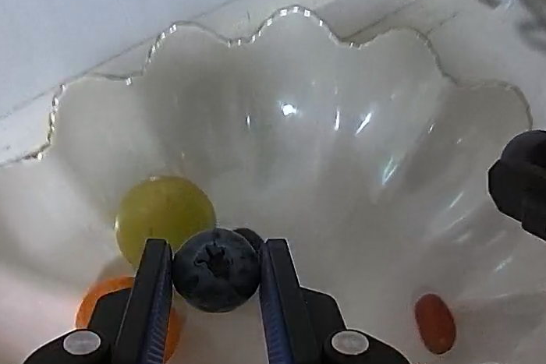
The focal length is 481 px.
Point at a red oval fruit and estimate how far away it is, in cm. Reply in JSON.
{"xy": [434, 323], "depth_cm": 19.4}
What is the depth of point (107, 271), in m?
0.23
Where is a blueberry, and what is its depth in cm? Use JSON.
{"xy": [215, 270], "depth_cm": 11.5}
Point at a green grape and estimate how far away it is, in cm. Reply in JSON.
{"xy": [165, 213], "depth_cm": 21.1}
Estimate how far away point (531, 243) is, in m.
0.19
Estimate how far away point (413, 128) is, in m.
0.24
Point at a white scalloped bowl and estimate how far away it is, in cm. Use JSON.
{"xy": [297, 69], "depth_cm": 25.4}
